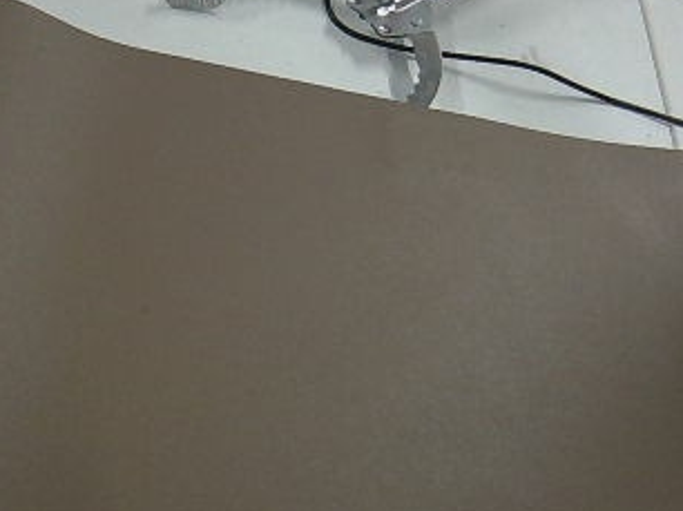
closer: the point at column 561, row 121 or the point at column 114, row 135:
the point at column 114, row 135
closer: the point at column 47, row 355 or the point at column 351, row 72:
the point at column 47, row 355
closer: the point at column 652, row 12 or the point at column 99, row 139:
the point at column 99, row 139
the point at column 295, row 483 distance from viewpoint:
298 mm
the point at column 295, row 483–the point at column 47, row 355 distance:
82 mm
